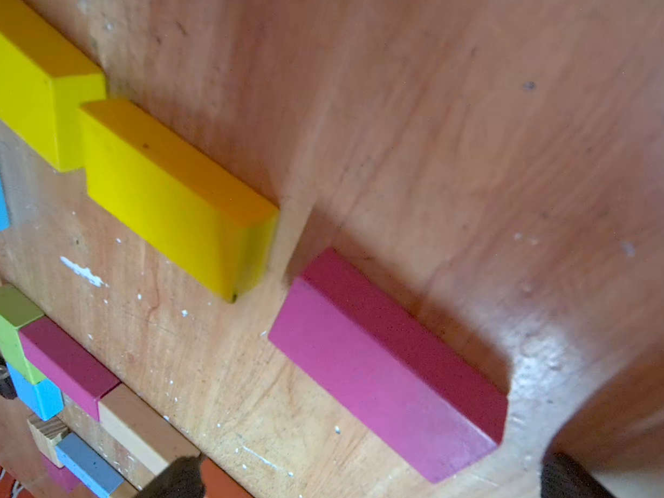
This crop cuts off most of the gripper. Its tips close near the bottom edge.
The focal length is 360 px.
How far do I need to slide sideways to line up with the magenta block at pixel (389, 366), in centimetres?
=> Right by 0.3 cm.
What is the distance between the camera and the magenta block at pixel (389, 366)?
a. 8.8 cm
b. 4.0 cm
c. 5.9 cm
=> a. 8.8 cm
Does the robot need to move its hand up or down, as its camera sees things, to point at the magenta block at pixel (389, 366)?
a. down
b. up
=> b. up
